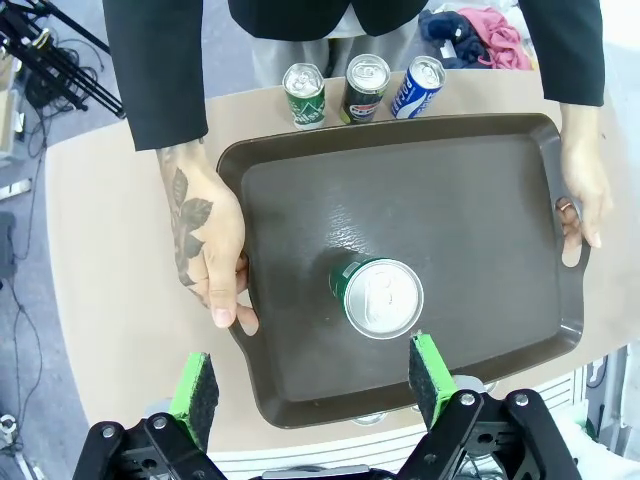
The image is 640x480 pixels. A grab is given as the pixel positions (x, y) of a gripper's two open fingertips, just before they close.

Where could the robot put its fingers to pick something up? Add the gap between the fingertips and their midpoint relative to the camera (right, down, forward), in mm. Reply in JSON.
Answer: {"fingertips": [[343, 333], [407, 252]], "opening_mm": 73, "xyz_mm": [41, 35, 251]}

